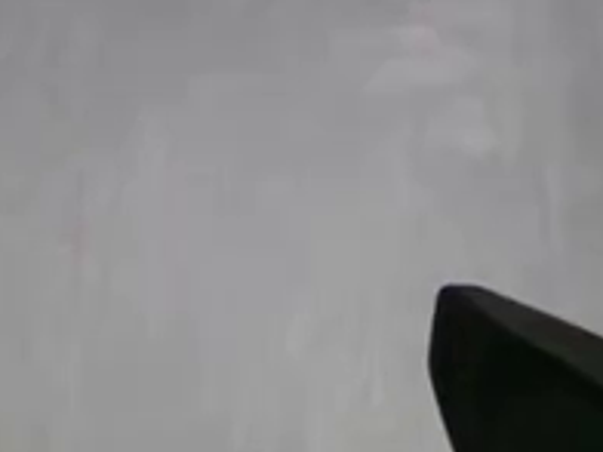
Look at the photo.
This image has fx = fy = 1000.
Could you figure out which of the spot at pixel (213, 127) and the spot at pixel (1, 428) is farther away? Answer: The spot at pixel (213, 127)
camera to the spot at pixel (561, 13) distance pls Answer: 0.288 m
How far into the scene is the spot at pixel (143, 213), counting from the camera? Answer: 0.255 m
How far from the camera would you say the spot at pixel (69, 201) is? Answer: 0.255 m
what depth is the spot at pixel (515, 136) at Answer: 0.273 m
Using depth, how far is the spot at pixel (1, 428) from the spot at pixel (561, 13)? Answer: 0.181 m
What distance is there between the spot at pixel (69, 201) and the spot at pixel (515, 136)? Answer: 0.113 m
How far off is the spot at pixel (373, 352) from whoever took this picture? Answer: 0.247 m
